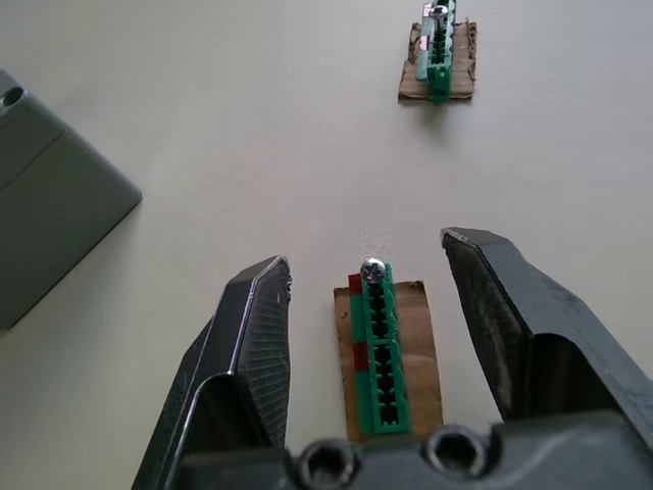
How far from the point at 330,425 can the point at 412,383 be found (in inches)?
1.18

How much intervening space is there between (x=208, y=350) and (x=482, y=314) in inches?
2.05

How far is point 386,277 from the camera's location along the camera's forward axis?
0.131 metres

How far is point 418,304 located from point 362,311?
0.019 metres

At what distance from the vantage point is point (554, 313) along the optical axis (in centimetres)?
6.4

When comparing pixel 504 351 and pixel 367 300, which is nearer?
pixel 504 351

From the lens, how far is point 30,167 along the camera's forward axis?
141mm

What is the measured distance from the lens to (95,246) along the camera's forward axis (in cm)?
17.9

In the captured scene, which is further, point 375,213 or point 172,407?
point 375,213

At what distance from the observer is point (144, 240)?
6.87 inches

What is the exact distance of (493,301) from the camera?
0.071m

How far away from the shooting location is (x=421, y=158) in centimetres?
16.2

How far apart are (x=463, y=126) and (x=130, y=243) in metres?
0.152

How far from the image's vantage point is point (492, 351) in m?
0.075

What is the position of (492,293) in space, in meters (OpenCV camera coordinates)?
(0.030, 0.009, 0.072)

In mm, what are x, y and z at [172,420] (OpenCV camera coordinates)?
(-23, 27, 60)

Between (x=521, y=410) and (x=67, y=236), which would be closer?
(x=521, y=410)
